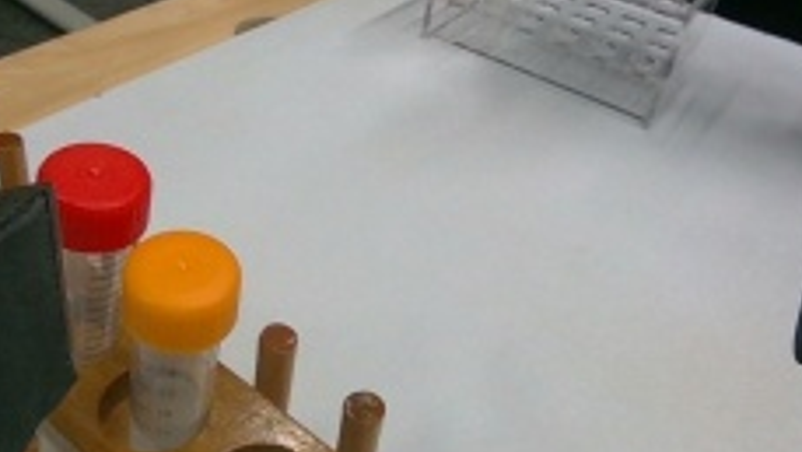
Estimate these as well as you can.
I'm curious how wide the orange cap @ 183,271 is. Approximately 19mm.
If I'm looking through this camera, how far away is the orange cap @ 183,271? Approximately 133mm.
